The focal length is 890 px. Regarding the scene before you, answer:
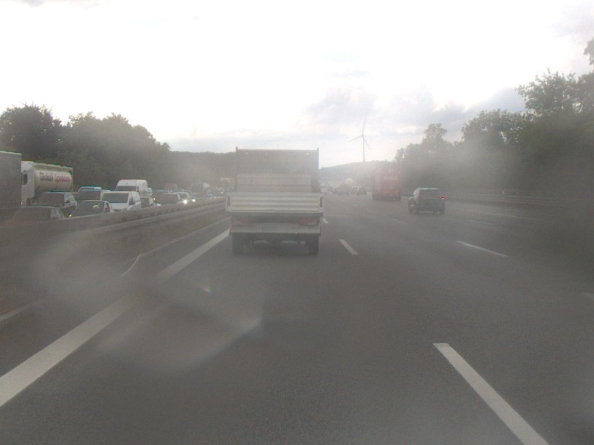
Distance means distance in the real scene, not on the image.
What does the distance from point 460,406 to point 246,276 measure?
9.11m

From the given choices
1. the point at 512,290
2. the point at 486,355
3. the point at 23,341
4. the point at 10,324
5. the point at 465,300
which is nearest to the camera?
the point at 486,355

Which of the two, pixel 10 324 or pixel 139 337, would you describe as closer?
pixel 139 337

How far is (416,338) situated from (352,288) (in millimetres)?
4660

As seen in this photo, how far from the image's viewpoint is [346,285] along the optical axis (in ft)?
45.1

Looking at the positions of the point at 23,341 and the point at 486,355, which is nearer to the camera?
the point at 486,355

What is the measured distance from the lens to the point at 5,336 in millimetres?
9048

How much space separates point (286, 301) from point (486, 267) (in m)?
6.47

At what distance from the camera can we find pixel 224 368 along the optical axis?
25.0ft

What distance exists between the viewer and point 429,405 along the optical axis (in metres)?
6.26

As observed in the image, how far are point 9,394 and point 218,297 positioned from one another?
18.6ft

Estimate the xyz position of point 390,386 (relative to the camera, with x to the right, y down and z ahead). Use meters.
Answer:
(0.72, 1.20, 6.89)

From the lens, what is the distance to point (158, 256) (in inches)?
748

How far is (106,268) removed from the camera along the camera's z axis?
15.7 m

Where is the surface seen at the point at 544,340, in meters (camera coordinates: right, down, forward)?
(2.50, 1.13, 8.94)

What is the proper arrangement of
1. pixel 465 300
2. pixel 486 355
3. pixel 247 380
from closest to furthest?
pixel 247 380
pixel 486 355
pixel 465 300

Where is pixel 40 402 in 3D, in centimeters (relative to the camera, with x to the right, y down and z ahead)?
(-190, 127, 665)

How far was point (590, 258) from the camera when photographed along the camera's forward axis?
63.4ft

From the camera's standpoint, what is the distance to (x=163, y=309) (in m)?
11.0

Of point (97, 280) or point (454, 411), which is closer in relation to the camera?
point (454, 411)

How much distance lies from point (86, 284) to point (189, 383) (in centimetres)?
667

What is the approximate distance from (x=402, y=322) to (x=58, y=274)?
703cm

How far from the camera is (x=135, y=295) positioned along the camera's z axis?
12.3 meters
